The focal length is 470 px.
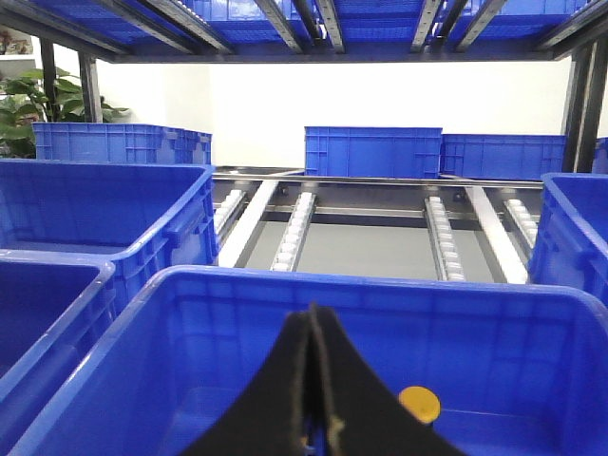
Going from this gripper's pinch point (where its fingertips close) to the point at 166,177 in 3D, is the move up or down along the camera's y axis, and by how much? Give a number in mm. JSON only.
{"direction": "up", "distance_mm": 101}

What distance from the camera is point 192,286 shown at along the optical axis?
0.497 m

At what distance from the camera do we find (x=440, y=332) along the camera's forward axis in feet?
1.563

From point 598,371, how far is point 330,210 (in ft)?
2.592

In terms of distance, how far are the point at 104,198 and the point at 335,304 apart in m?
0.552

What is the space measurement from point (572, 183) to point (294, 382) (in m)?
0.774

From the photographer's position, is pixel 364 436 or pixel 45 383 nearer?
pixel 364 436

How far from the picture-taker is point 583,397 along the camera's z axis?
425 mm

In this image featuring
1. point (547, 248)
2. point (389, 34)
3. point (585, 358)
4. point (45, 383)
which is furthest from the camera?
point (389, 34)

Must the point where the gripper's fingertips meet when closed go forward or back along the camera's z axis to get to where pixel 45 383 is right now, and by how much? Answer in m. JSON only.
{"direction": "forward", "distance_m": 0.267}

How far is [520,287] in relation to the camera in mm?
453

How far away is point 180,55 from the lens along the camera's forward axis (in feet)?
7.008

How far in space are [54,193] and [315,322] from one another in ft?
2.895

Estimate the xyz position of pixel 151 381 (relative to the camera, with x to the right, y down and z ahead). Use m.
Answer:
(-0.147, 0.161, 0.462)

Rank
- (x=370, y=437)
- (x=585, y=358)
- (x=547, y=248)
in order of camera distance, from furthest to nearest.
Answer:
1. (x=547, y=248)
2. (x=585, y=358)
3. (x=370, y=437)

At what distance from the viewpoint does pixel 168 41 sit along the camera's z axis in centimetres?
188.8

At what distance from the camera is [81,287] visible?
1.698 feet

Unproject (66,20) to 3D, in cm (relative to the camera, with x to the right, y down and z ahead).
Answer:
(-85.8, -72.2, 173.1)

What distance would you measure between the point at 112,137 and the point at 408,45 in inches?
49.81

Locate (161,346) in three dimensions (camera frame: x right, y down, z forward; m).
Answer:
(-0.143, 0.132, 0.480)

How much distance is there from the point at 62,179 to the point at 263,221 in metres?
0.389

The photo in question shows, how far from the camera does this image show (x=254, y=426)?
0.068m

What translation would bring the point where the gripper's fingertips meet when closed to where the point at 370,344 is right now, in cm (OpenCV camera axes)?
(7.0, 10.2, 37.7)

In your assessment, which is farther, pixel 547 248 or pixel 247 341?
pixel 547 248

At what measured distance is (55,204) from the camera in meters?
0.869

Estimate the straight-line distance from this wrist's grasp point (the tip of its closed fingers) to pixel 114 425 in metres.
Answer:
0.350

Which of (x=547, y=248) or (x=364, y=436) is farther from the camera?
(x=547, y=248)
